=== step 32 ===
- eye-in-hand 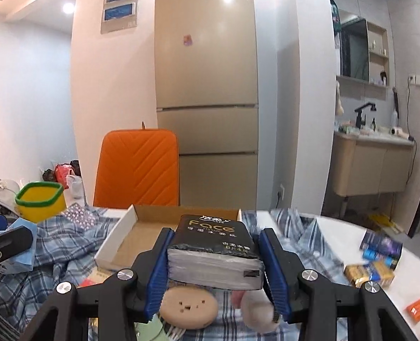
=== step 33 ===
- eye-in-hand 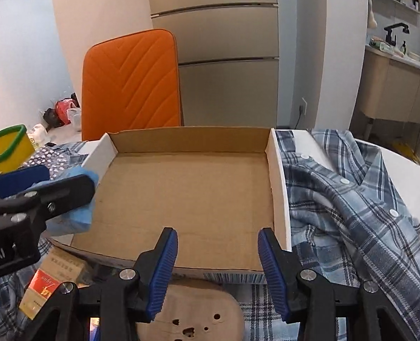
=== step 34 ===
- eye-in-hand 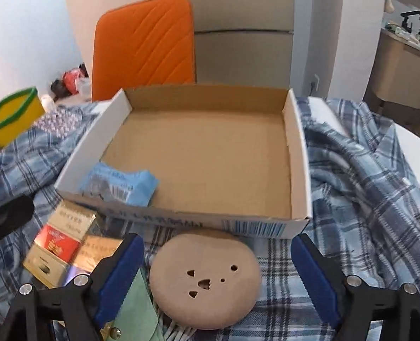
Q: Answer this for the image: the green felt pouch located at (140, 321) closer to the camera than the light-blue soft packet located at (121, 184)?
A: yes
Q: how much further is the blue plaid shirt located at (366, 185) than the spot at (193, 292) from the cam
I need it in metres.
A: 0.03 m
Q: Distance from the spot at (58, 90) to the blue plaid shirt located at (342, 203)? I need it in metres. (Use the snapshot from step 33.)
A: 3.47 m
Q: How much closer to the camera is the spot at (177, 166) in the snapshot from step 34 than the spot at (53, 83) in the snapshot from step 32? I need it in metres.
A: 2.22 m
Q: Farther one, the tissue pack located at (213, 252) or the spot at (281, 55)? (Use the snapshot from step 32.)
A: the spot at (281, 55)
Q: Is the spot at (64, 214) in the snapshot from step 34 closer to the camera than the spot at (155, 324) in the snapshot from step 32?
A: yes
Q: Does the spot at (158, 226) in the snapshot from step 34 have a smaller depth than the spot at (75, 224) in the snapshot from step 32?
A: yes
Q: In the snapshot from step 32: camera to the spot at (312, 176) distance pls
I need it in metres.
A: 1.23 m
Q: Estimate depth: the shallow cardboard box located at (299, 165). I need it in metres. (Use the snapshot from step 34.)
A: 0.18 m
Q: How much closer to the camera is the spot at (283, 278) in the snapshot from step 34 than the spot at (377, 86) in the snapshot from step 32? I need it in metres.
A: 1.23 m
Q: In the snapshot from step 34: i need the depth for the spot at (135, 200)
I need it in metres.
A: 0.19 m
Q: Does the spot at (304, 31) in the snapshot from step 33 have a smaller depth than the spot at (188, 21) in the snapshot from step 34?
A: no
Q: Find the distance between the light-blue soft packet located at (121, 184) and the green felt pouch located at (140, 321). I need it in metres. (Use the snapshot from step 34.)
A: 0.12 m
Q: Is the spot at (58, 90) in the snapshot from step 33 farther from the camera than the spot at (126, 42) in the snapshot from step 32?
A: yes
